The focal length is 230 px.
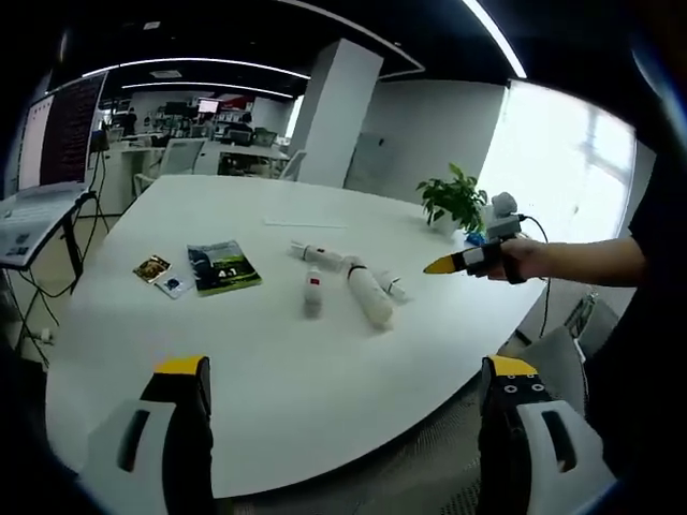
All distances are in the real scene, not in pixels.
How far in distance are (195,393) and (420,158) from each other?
131.38 inches

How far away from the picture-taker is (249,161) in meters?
3.209

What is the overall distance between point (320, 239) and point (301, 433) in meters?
0.494

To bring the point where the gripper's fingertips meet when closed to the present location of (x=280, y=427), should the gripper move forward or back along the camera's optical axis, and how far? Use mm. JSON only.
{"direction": "forward", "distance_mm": 58}

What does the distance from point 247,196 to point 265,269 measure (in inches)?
18.78

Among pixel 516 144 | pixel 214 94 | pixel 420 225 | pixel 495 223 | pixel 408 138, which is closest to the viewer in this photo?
pixel 495 223

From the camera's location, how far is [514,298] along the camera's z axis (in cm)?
66.6

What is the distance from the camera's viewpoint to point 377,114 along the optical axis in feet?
11.409

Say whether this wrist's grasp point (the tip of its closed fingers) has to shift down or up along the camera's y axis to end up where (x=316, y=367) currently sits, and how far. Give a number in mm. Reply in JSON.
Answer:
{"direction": "down", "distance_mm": 91}

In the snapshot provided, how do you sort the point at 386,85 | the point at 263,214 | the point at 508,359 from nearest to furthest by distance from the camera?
1. the point at 508,359
2. the point at 263,214
3. the point at 386,85

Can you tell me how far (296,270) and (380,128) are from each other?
380.5cm

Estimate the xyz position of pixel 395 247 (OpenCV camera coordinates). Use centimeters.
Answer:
(15.5, -3.5, 73.4)

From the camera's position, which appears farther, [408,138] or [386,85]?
[386,85]

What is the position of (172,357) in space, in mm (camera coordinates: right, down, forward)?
(-216, 123, 196)

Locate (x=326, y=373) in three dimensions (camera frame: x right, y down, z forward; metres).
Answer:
(-0.027, 0.148, 0.264)

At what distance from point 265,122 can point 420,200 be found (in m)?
4.977

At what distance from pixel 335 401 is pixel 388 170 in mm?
3580

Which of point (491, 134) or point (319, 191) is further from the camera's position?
point (491, 134)

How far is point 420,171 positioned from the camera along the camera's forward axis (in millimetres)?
2895

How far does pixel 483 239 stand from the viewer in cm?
112.9

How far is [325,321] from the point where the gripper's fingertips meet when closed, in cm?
23.4

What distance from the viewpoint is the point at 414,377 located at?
0.291 metres

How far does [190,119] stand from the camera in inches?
139.66

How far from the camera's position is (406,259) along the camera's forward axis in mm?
670

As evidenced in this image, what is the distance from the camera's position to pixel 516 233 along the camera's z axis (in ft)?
0.989

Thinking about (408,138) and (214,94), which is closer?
(408,138)

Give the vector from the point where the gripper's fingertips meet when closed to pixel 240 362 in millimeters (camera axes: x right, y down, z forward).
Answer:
(-130, 78, 112)
